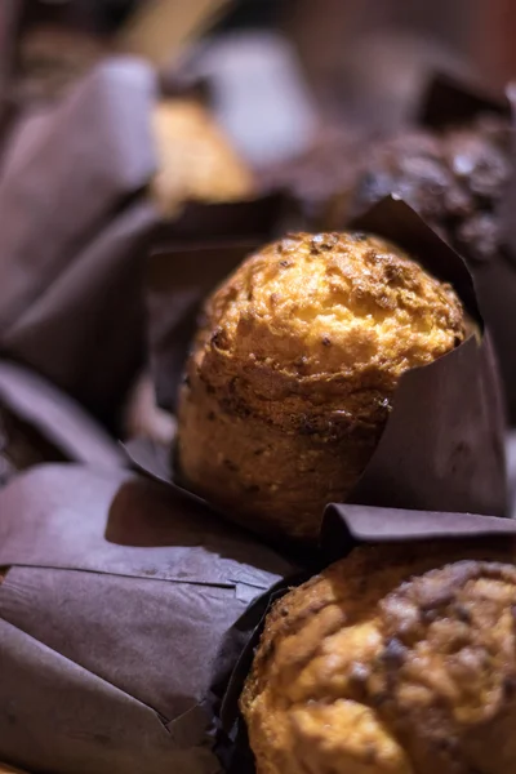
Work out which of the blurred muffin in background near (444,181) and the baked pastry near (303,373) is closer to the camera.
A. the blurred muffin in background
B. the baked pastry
B.
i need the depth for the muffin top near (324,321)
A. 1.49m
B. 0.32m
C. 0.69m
B.
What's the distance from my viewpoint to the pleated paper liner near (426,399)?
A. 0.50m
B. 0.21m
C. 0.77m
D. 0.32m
D.
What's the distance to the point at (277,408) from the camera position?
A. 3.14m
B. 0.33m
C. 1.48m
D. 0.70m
B.
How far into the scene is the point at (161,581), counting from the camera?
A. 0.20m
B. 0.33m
B.
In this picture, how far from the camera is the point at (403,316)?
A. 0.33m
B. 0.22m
A.
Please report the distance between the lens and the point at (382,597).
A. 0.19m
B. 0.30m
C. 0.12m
B.
